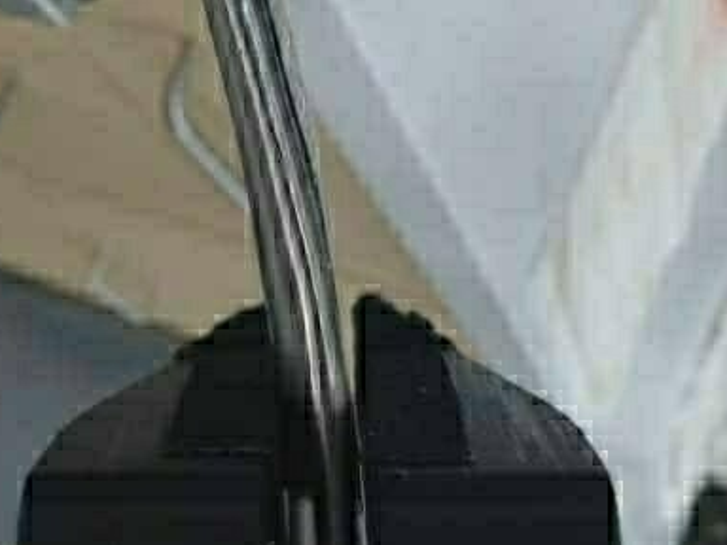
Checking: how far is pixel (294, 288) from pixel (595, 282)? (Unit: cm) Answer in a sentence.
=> The actual distance between pixel (294, 288) and pixel (595, 282) is close to 61.1 cm.
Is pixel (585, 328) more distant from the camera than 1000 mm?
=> no
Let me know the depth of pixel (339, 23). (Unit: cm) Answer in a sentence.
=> In this image, the depth of pixel (339, 23) is roughly 37.7 cm.
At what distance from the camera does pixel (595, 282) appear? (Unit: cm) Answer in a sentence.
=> Pixel (595, 282) has a depth from the camera of 72.1 cm.
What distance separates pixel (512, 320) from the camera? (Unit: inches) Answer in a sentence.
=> Pixel (512, 320) has a depth from the camera of 24.1 in.
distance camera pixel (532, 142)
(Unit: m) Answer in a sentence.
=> Looking through the camera, pixel (532, 142) is about 0.552 m away.
